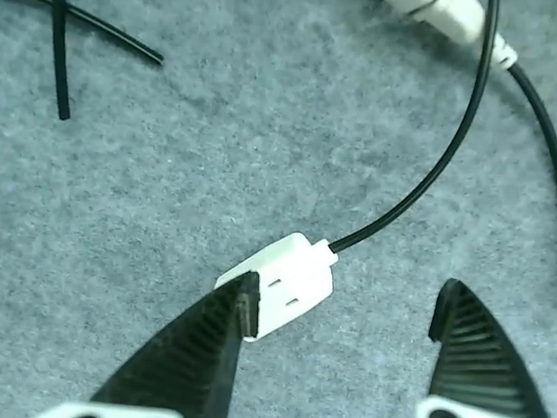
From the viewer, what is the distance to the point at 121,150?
177 mm

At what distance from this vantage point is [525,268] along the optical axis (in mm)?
183

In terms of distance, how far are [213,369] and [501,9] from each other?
0.162 metres

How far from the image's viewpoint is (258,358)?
20.7 cm

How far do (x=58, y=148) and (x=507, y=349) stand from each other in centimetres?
18.1

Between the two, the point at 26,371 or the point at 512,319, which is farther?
the point at 26,371

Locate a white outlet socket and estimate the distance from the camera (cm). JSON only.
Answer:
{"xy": [286, 286], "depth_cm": 17.0}

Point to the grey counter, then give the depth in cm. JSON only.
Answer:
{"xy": [175, 175], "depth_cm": 17.9}

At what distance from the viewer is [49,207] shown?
0.617 ft

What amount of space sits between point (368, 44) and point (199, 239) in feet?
0.362

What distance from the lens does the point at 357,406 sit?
8.38 inches

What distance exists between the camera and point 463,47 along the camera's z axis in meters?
0.157

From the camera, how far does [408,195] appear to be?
6.23 inches

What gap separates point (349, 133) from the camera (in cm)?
16.9

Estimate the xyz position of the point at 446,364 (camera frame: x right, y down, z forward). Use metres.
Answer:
(0.037, 0.034, 0.088)

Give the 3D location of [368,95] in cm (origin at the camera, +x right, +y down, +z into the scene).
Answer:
(3.7, -4.6, 16.4)

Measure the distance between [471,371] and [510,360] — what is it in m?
0.011

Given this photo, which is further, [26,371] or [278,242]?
[26,371]

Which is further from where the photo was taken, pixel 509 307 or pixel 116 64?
pixel 509 307
